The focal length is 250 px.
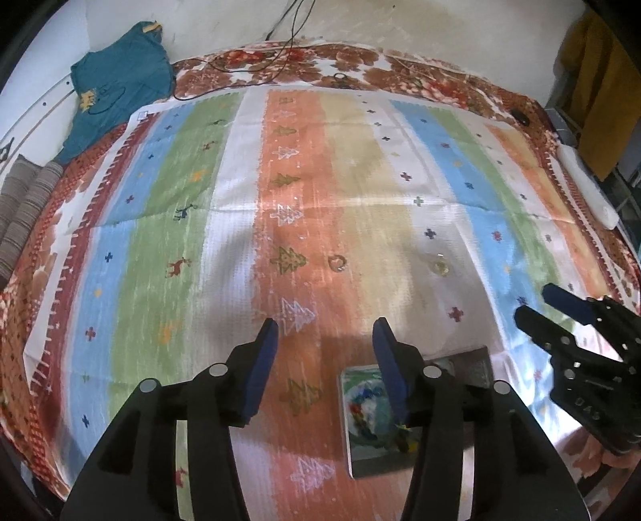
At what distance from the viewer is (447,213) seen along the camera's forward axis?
340mm

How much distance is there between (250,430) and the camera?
0.182m

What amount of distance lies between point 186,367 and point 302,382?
0.389 feet

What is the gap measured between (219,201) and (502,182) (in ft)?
1.838

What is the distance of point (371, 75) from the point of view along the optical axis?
58.9cm

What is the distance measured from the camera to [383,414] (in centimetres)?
15.1

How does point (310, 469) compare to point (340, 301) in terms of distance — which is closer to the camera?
point (310, 469)

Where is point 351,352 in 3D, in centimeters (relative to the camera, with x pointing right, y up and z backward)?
(2.7, -9.0, -23.9)

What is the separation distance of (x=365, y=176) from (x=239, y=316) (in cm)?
26.9

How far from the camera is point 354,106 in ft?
1.593

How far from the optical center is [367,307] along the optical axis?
0.264m

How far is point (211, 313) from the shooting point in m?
0.238

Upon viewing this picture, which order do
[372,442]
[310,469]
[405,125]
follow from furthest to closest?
[405,125] > [310,469] > [372,442]

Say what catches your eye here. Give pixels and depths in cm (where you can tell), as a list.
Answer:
- white bolster [587, 186]
- floral bedspread [360, 67]: 59.4 cm
- metal tray [478, 356]: 17.7 cm
- small silvery ring [337, 263]
- teal garment [119, 80]

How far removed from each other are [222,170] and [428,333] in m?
0.369

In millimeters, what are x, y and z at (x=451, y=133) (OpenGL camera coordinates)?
(315, 327, -491)

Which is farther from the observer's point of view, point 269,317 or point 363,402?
point 269,317

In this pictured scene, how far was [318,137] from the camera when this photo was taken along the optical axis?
1.322ft
